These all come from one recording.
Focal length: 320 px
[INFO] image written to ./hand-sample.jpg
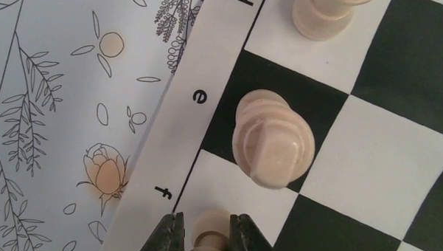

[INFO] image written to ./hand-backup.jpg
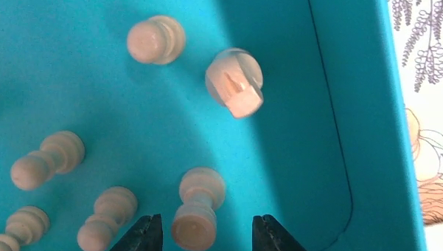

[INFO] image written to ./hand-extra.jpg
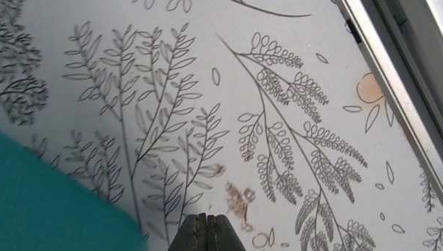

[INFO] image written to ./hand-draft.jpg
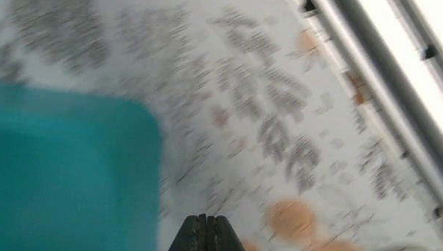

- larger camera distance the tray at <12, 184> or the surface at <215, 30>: tray at <12, 184>
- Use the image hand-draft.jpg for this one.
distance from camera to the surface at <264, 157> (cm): 18.3
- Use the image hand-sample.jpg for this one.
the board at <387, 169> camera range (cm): 10.9
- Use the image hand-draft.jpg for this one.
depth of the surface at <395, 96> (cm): 16.1
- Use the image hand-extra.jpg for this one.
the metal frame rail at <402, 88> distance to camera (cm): 11.6
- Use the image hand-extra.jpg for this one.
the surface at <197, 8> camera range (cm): 10.1
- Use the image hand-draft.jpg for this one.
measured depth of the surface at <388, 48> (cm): 15.3
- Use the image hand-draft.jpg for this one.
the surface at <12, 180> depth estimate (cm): 21.9
